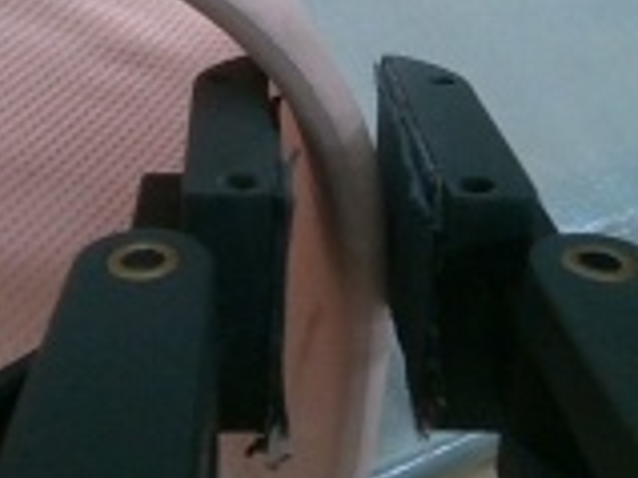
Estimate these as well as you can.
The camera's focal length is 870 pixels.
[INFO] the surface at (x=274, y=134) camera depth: 3.7 inches.
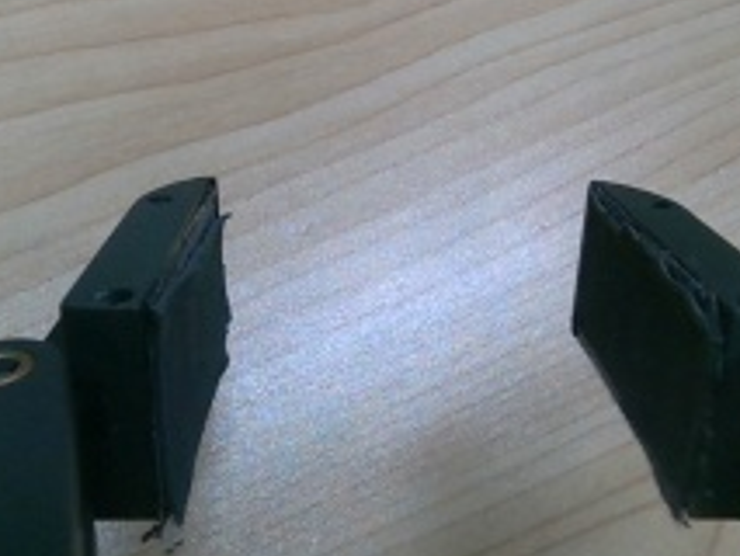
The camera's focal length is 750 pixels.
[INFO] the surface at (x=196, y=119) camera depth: 5.6 inches.
